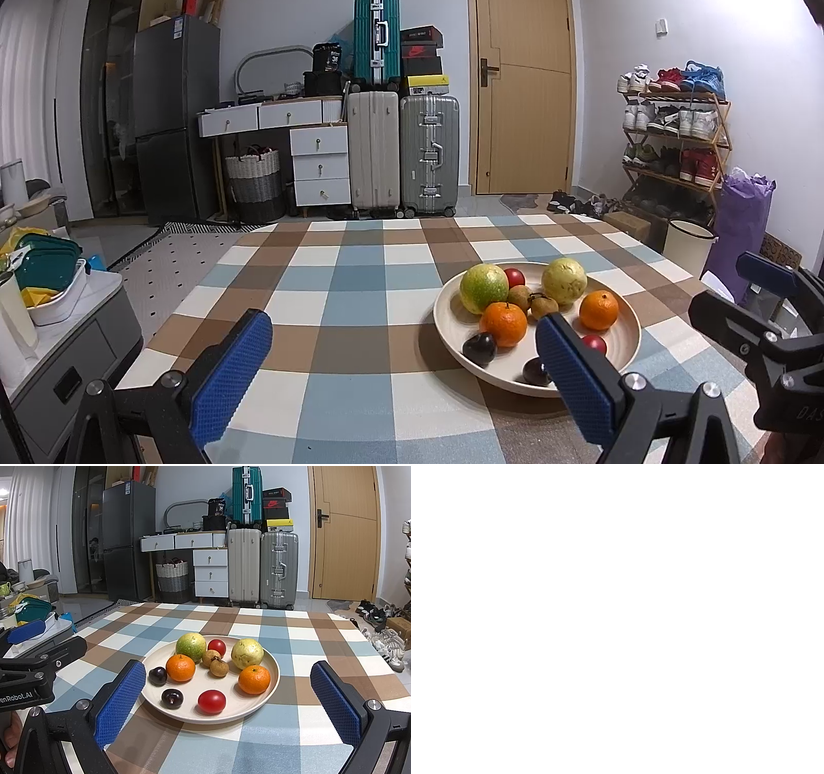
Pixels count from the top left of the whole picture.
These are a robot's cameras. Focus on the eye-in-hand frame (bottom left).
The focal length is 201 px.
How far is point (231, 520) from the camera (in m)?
1.839
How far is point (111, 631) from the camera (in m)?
0.425
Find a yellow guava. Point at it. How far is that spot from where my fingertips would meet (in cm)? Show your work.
Where the fingertips would meet: at (229, 661), depth: about 12.9 cm
Yellow guava: at (247, 653), depth: about 27.4 cm
Ahead = object depth - fingertip depth = 27.4 - 12.9 = 14.5 cm
Right of the fingertips: about 2.6 cm
Down from the fingertips: about 2.9 cm
Distance = sqrt(ahead^2 + right^2 + down^2) = sqrt(14.5^2 + 2.6^2 + 2.9^2) = 15.0 cm
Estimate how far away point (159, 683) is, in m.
0.249
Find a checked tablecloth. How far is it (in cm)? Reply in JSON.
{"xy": [252, 749], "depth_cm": 16.4}
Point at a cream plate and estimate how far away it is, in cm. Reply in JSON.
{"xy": [186, 712], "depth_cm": 21.1}
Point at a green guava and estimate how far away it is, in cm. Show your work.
Pixel: (191, 647)
Edges: (178, 639), (205, 652)
Span in the image = sqrt((205 - 178)^2 + (652 - 639)^2) = 30 px
Physical span: about 4.7 cm
Distance from the camera = focal length * physical span / span in the image = 201 * 4.7 / 30 = 31.5 cm
